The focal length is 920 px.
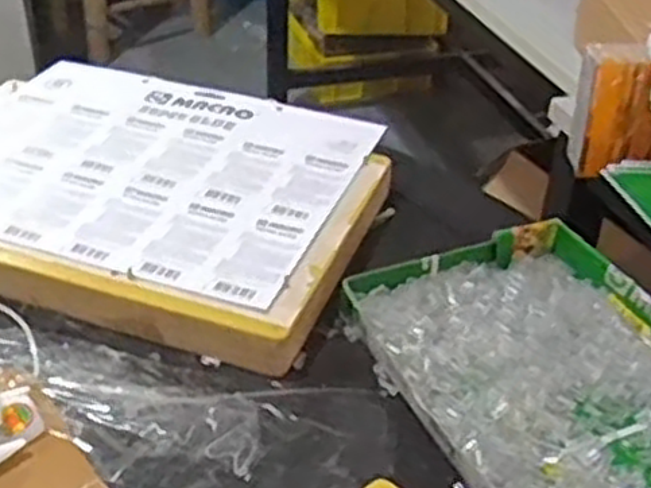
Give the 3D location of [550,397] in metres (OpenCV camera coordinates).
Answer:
(0.158, 0.108, 0.652)

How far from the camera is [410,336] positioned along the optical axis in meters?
0.684

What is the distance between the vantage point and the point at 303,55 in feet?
8.977

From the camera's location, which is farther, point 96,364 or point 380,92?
point 380,92

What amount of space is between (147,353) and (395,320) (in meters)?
0.188

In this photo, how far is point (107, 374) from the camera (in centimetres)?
65.1

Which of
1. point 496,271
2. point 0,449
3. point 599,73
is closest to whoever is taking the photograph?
point 0,449

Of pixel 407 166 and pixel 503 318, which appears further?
pixel 407 166

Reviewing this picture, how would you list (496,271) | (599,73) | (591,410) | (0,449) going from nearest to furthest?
(0,449), (591,410), (496,271), (599,73)

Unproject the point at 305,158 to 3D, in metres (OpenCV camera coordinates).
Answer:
(-0.019, -0.078, 0.836)

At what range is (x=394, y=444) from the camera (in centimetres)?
61.9

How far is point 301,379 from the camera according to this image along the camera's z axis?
25.90 inches

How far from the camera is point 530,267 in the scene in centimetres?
76.3

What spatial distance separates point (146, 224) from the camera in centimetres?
74.1

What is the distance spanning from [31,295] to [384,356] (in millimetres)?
277

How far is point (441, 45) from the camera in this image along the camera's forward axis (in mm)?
2593

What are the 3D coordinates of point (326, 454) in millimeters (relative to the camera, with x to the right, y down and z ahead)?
(1, 139, 604)

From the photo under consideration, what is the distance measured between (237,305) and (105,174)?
0.217 metres

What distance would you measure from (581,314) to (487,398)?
0.409ft

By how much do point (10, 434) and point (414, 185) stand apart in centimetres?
45.2

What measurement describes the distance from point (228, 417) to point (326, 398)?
7.0cm

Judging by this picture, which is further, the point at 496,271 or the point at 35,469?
the point at 496,271

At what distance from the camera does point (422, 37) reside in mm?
2594
